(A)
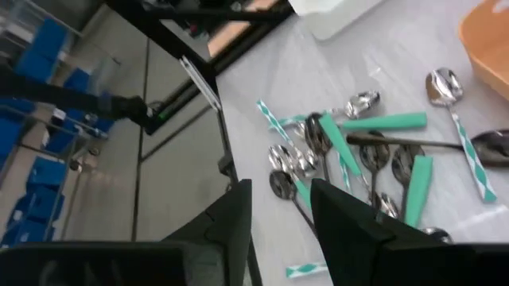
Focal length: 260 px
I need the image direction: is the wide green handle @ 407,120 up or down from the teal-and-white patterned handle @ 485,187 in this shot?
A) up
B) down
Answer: A)
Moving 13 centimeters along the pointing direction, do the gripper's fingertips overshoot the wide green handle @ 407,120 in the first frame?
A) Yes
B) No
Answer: B)
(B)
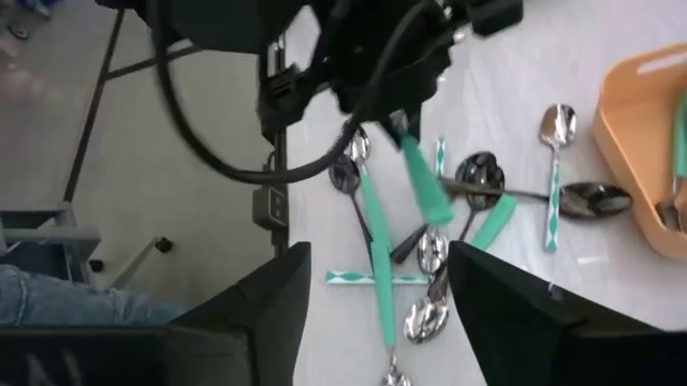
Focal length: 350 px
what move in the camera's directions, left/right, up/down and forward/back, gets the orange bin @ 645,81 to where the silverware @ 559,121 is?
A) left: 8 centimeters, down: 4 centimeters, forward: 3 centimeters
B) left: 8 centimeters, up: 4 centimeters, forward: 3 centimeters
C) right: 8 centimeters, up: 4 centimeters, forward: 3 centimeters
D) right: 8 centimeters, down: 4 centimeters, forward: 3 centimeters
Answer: A)
